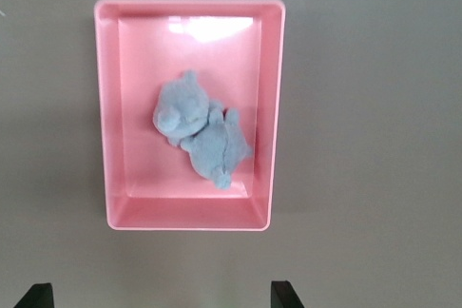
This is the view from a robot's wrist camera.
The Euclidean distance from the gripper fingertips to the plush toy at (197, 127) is 16 inches.
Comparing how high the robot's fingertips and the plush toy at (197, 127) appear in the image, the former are lower.
